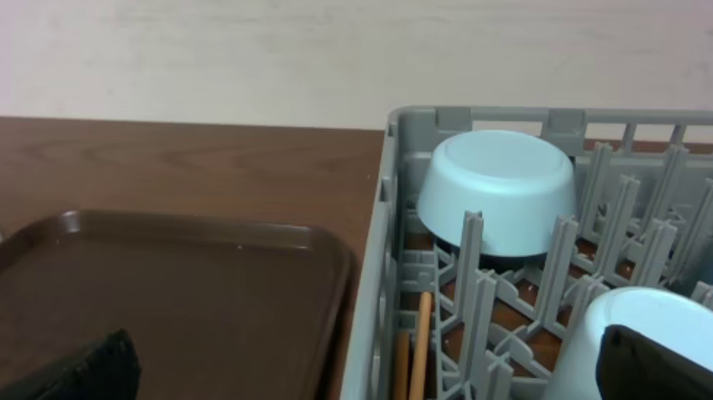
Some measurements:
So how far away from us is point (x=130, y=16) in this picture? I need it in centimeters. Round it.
About 61 centimeters.
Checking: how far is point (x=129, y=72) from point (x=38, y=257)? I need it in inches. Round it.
About 13 inches apart.
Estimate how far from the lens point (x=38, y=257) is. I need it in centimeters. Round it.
Approximately 40 centimeters.
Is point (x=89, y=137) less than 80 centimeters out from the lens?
Yes.
